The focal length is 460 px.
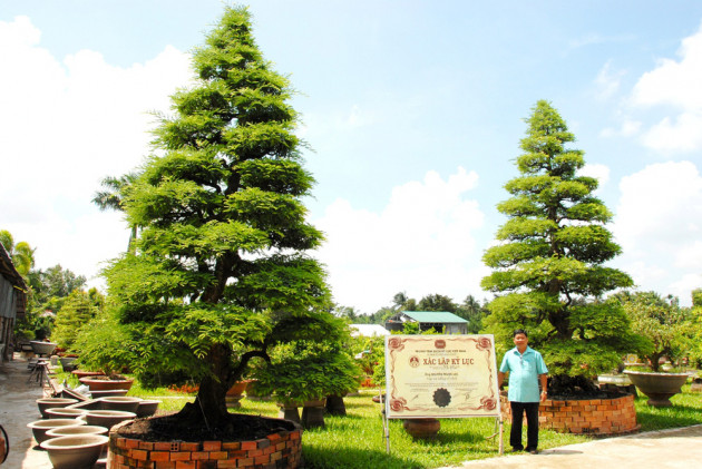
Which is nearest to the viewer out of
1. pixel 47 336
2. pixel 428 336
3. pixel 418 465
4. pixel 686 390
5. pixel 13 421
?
pixel 418 465

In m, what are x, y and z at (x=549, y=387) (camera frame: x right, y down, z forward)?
(3.89, 2.99, 8.96)

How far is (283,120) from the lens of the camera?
21.2 ft

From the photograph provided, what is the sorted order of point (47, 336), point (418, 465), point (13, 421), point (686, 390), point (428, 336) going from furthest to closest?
point (47, 336) → point (686, 390) → point (13, 421) → point (428, 336) → point (418, 465)

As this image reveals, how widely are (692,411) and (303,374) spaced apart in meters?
9.41

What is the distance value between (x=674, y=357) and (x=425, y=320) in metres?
32.6

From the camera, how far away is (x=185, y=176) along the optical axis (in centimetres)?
615

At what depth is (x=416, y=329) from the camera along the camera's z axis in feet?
42.5

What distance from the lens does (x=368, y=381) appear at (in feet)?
54.9

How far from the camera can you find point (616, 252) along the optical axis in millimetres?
9461

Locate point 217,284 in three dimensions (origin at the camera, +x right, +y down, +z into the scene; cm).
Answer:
(-169, 64, 580)

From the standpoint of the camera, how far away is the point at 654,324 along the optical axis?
17828 mm

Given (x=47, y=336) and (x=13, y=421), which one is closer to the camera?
(x=13, y=421)

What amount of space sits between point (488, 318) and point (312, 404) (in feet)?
13.8

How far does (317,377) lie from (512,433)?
2.90 metres

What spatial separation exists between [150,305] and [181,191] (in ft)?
4.72

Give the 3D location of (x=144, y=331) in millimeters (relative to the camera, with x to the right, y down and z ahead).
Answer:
(-2308, 1082, 5109)

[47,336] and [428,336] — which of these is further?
[47,336]

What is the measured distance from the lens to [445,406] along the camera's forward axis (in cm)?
632

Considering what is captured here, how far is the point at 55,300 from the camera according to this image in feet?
146

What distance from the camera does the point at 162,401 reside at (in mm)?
11156

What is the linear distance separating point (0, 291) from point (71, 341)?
639 cm

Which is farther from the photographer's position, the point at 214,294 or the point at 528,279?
the point at 528,279
